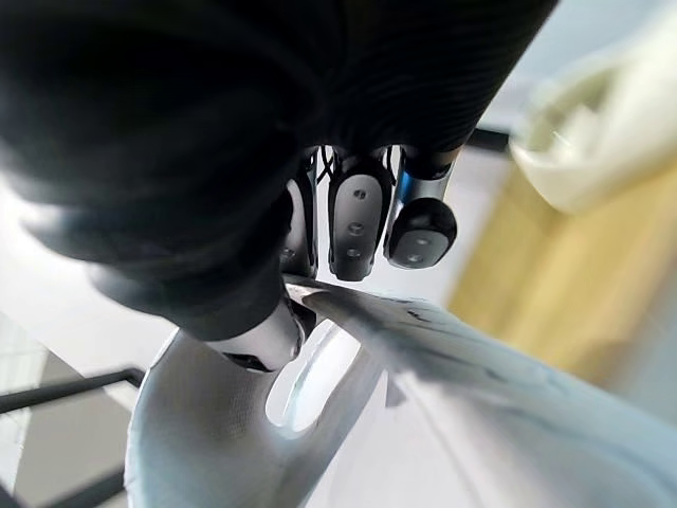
Of the surface at (243,359) and the surface at (641,120), the one sitting further away is the surface at (641,120).
The surface at (571,468) lies at roughly 5.9cm from the camera.
The surface at (299,323) and the surface at (242,267) sit about 4.8cm from each other.
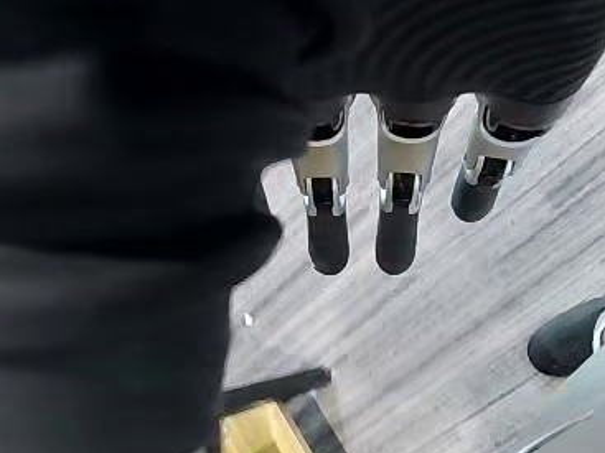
Of the surface at (384,328) and the surface at (318,145), the one sitting further away is the surface at (384,328).
The surface at (348,25) lies at roughly 5.9cm from the camera.
The surface at (561,12) and the surface at (562,373) sit about 51.2cm from each other.
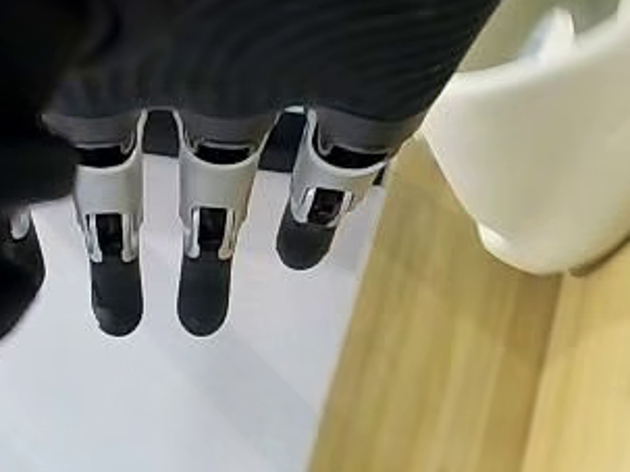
Of the surface at (335,30) and the surface at (65,127), the one sitting further away is the surface at (65,127).
The surface at (346,77) lies at roughly 8.1cm from the camera.
The surface at (394,63) and the surface at (335,30) sit about 1.1cm from each other.
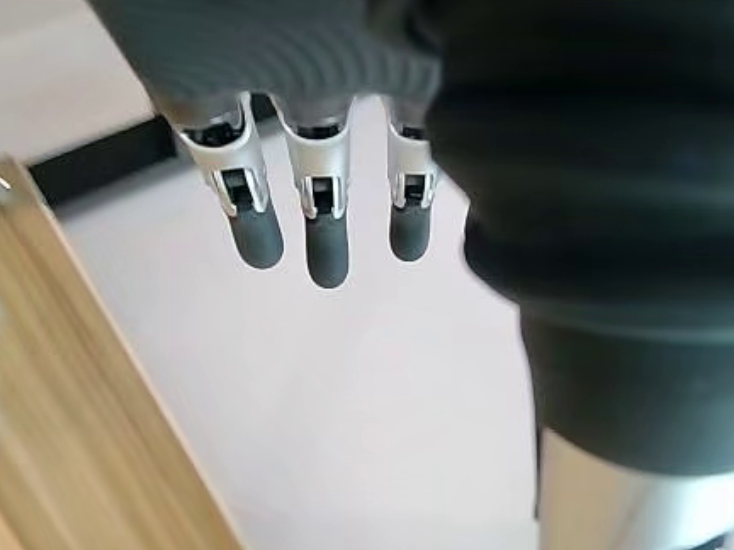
Of the surface at (228,116) and the surface at (226,545), the one sitting further away is the surface at (226,545).
The surface at (276,78) lies at roughly 7.2cm from the camera.
The surface at (29,319) and the surface at (276,78) sit about 14.0cm from each other.
